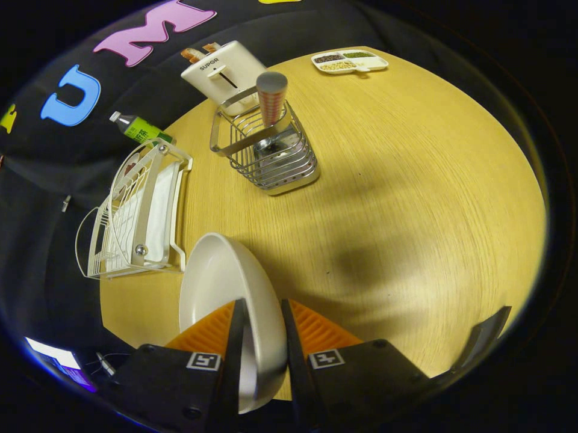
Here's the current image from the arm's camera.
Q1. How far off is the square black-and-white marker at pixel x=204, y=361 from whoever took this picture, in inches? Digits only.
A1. 2.1

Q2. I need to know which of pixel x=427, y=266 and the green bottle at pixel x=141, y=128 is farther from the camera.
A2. green bottle at pixel x=141, y=128

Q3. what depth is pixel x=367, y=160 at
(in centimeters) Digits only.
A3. 19.7

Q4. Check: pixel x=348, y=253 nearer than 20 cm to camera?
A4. Yep.

